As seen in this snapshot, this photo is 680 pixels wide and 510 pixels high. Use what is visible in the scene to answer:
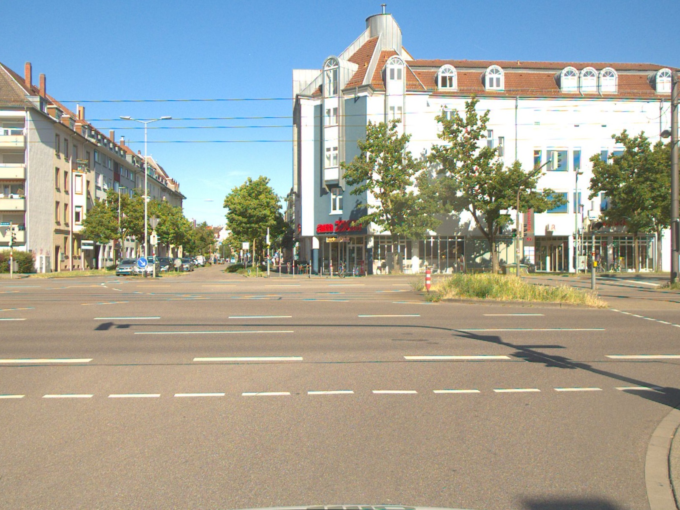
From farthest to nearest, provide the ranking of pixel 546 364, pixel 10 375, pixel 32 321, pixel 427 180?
pixel 427 180 → pixel 32 321 → pixel 546 364 → pixel 10 375

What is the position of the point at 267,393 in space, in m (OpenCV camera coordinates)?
(-0.78, 1.43, 7.40)

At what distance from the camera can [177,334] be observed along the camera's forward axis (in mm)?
12470

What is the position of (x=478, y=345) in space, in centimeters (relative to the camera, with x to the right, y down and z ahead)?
(222, 139, 1104)

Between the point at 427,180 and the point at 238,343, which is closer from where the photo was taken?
the point at 238,343

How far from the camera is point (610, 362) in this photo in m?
9.64

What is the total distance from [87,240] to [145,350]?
72.3m

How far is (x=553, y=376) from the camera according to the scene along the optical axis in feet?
27.5

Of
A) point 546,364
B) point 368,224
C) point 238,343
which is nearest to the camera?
point 546,364

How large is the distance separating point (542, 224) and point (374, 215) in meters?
17.6

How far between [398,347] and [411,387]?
3.16m

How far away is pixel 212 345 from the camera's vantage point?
11158mm

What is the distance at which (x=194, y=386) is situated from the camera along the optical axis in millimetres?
7816

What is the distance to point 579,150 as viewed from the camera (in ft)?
187

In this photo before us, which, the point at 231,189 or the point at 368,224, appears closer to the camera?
the point at 368,224

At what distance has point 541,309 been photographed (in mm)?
17493

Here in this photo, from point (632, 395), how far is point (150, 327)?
9437 mm

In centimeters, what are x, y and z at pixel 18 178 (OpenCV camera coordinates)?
(-2803, -637, 5917)

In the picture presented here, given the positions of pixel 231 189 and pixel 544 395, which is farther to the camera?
pixel 231 189

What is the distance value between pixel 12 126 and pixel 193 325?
2172 inches

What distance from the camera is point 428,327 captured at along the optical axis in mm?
13542

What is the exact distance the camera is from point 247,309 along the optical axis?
58.0ft

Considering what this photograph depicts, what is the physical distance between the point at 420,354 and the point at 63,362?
5.06 metres
